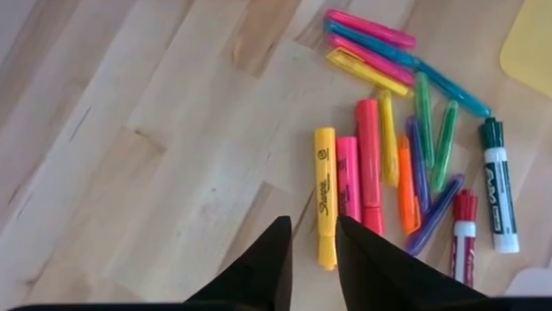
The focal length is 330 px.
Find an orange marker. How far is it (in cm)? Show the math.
Pixel: (408, 201)
Edge pixels: (400, 136), (412, 232)
Apparent size = sqrt((412 - 400)^2 + (232 - 136)^2) = 97 px
Real size ≈ 8.6 cm
Distance = focal length * real size / apparent size = 330 * 8.6 / 97 = 29.3 cm
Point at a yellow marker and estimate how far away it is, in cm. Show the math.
Pixel: (325, 134)
Edge pixels: (324, 127), (328, 269)
Apparent size = sqrt((328 - 324)^2 + (269 - 127)^2) = 142 px
Real size ≈ 12.0 cm
Distance = focal length * real size / apparent size = 330 * 12.0 / 142 = 27.9 cm
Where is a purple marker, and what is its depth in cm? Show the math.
Pixel: (420, 178)
Edge pixels: (410, 116), (426, 212)
Apparent size = sqrt((426 - 410)^2 + (212 - 116)^2) = 97 px
Real size ≈ 8.8 cm
Distance = focal length * real size / apparent size = 330 * 8.8 / 97 = 29.9 cm
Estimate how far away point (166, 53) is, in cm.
29.6
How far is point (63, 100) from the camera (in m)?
0.286
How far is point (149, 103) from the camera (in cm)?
29.1
